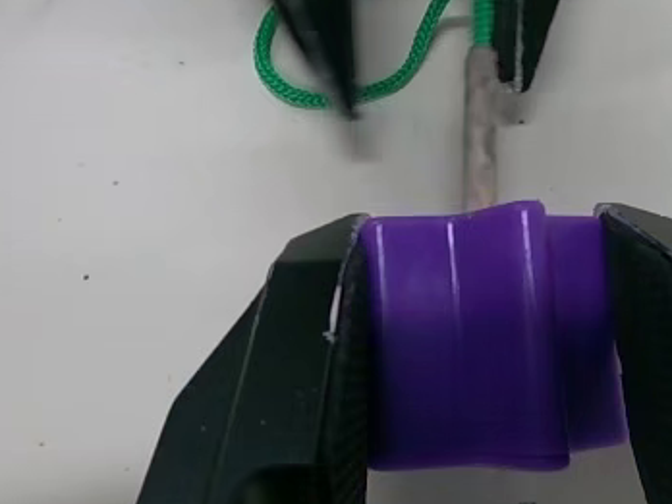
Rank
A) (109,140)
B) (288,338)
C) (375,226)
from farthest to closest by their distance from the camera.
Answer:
1. (109,140)
2. (375,226)
3. (288,338)

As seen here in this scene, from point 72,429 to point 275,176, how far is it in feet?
0.148

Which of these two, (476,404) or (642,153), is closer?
(476,404)

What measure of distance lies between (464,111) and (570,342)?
4.8cm

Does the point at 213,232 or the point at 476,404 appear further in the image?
the point at 213,232

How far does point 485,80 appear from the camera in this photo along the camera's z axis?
119mm

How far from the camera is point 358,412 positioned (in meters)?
0.077

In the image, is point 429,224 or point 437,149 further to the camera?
point 437,149

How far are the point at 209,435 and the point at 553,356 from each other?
0.040 meters

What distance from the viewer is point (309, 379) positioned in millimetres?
67

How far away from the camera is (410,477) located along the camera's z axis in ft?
0.319

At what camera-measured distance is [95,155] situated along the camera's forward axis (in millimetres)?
121

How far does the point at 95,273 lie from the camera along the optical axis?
0.113 metres

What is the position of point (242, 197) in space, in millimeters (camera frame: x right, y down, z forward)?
(-14, -9, 118)

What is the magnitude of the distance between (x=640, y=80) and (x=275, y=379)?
0.279ft

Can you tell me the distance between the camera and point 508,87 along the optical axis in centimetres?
11.8

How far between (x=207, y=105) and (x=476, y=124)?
4.3cm

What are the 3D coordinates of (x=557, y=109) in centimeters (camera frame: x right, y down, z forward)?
(3.5, -2.3, 11.7)

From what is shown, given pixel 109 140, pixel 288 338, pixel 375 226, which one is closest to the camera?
pixel 288 338

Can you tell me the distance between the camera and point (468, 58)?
4.77 inches

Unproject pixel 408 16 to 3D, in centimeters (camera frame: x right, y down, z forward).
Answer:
(1.2, -4.1, 12.7)

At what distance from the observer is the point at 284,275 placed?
0.078 metres

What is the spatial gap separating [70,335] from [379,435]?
0.048m
